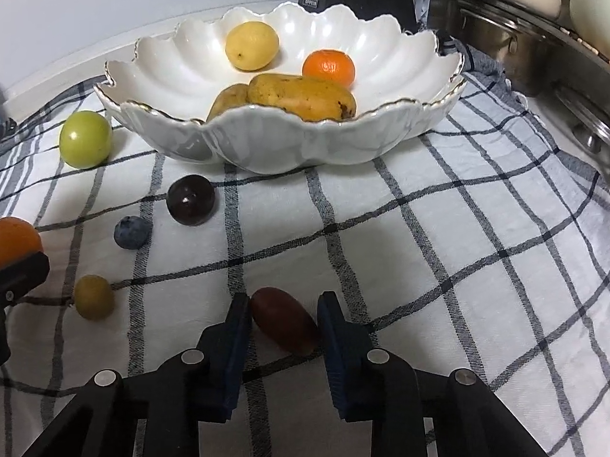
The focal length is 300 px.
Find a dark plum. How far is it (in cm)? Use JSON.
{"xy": [189, 199], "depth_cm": 15.7}
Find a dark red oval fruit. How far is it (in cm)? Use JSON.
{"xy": [285, 318], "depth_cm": 11.4}
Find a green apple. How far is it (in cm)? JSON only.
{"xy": [85, 138], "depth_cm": 18.5}
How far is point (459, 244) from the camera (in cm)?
15.2
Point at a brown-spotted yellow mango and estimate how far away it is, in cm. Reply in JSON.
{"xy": [304, 96], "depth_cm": 17.8}
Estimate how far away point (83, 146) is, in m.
0.19
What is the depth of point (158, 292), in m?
0.14
